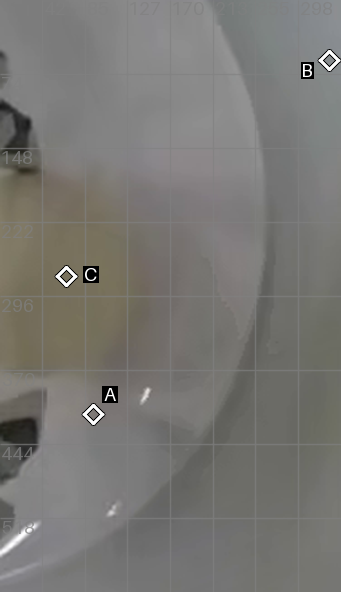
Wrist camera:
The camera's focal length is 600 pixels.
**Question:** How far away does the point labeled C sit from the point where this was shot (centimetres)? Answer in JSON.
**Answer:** {"answer_cm": 23.8}

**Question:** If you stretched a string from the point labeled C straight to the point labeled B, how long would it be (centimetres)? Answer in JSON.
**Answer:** {"answer_cm": 13.2}

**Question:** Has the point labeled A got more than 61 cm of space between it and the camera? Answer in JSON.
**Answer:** {"answer": false}

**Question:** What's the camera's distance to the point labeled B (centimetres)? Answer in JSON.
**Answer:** {"answer_cm": 22.4}

